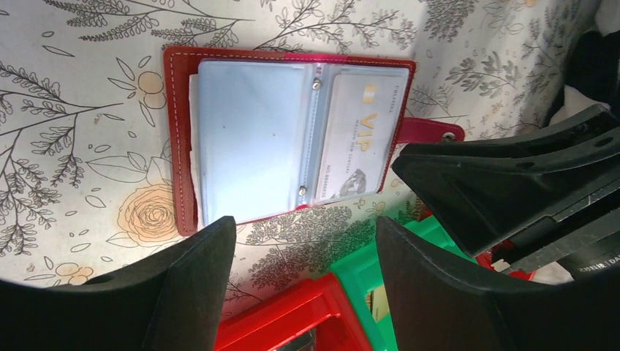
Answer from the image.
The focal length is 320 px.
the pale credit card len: 0.087 meters
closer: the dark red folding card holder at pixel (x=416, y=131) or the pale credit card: The pale credit card
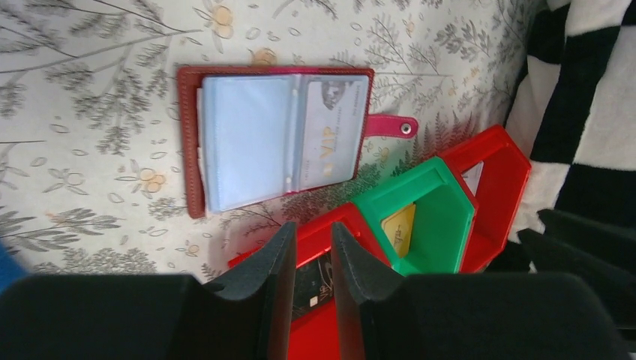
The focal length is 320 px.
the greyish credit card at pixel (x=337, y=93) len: 0.093 meters
